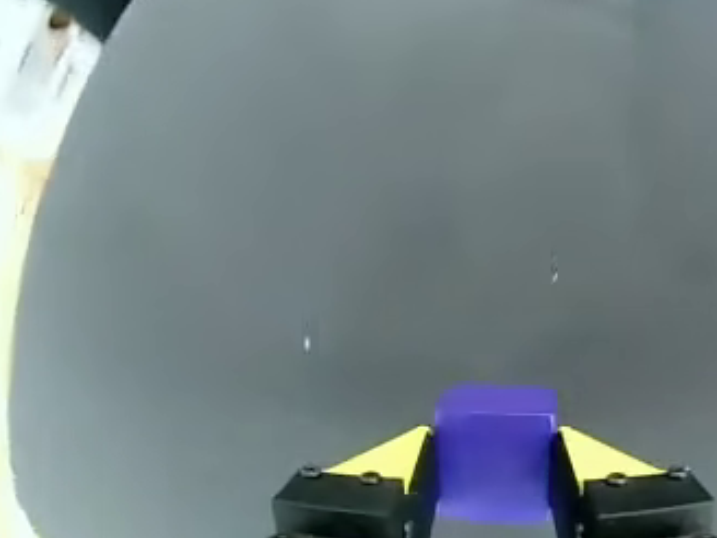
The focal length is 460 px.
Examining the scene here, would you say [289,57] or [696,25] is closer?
[696,25]

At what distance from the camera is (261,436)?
7.44 inches

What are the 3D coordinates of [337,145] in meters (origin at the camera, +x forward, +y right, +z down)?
(0.184, -0.010, -0.050)

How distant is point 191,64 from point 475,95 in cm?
16.4

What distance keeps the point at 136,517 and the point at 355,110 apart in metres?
0.256

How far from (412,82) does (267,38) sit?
0.285 feet

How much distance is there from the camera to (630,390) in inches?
5.17

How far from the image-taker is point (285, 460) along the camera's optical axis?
184mm

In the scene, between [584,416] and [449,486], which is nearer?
[449,486]

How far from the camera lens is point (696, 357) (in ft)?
0.401

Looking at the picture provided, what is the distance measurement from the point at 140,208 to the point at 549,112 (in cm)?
20.8

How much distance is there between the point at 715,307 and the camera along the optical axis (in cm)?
12.1

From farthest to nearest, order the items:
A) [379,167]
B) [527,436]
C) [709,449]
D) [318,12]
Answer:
[318,12], [379,167], [709,449], [527,436]

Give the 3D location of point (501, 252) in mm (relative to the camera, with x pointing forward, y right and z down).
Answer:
(153, 49, -6)

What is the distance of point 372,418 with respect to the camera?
6.63 inches

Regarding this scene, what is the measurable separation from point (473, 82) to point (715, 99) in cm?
9.5

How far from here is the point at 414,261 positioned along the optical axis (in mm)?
166

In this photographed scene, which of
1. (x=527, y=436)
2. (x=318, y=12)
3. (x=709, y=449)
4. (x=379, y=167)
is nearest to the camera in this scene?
(x=527, y=436)

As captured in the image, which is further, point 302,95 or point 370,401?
point 302,95

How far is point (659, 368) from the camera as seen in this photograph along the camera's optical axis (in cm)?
12.8

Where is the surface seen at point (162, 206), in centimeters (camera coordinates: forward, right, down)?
(22.4, -10.4, -3.0)

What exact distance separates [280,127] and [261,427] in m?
0.128

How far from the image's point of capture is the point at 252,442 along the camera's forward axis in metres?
0.191
